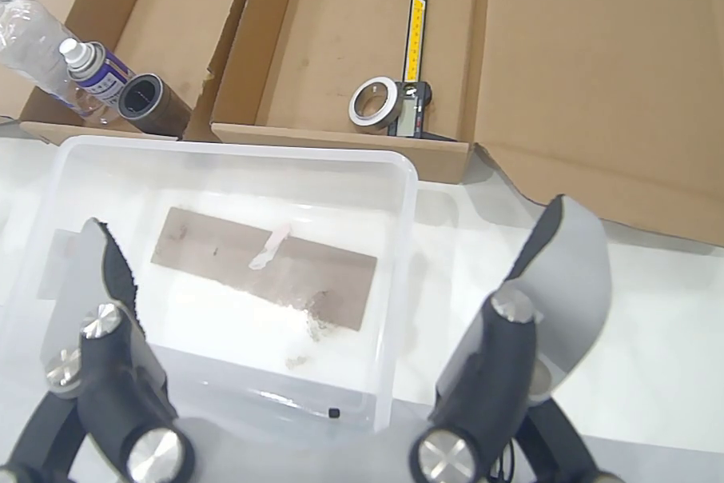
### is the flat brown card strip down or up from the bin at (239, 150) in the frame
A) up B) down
B) down

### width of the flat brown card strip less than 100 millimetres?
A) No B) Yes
B) Yes

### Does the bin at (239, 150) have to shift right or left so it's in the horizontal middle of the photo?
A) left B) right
B) right

